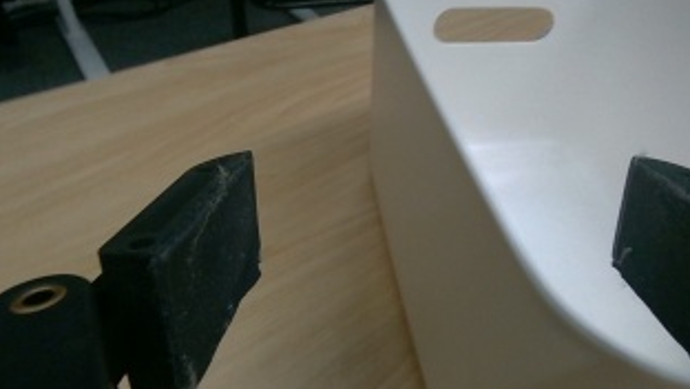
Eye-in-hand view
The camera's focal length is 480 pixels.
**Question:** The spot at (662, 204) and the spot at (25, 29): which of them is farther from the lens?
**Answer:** the spot at (25, 29)

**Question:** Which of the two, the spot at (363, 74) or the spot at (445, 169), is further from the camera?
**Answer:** the spot at (363, 74)

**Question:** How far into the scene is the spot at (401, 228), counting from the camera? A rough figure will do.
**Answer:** ~0.25 meters

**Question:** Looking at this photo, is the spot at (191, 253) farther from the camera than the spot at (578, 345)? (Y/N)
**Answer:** N

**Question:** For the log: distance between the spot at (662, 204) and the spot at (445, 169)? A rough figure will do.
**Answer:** ~0.09 meters

